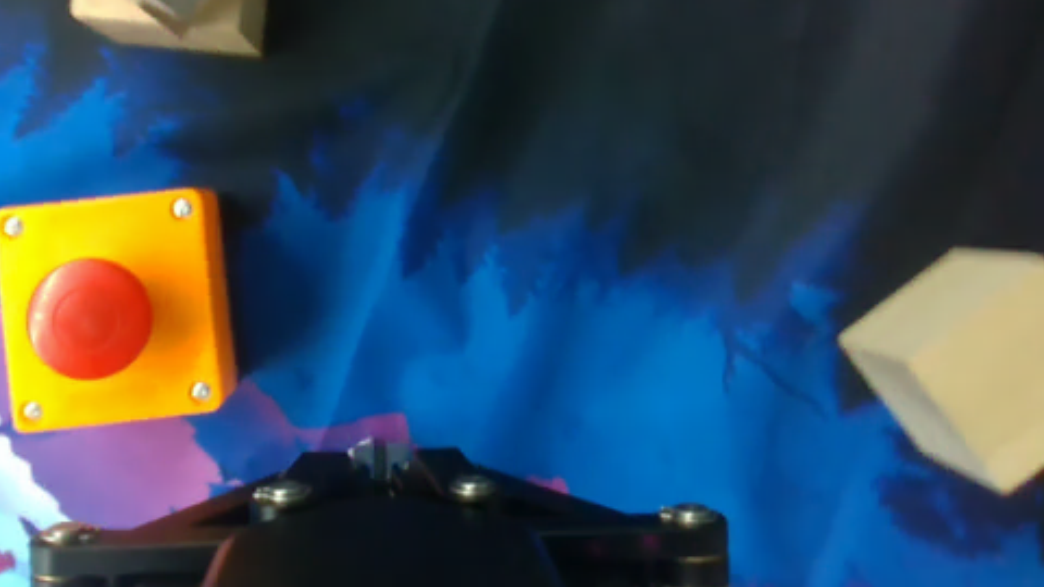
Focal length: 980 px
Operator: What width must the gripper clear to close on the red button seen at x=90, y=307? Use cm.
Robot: Measured across, the red button seen at x=90, y=307 comes to 3.8 cm.
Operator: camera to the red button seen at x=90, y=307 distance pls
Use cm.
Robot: Relative to the camera, the red button seen at x=90, y=307 sits at a depth of 31.8 cm.
